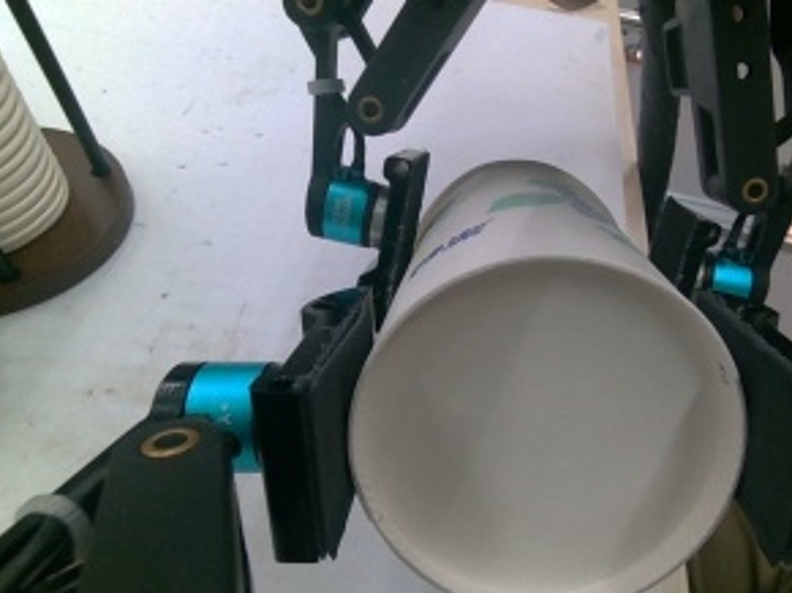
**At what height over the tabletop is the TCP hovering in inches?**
4.2

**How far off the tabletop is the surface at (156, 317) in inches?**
0.0

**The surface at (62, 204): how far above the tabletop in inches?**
0.7

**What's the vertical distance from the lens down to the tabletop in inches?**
7.8

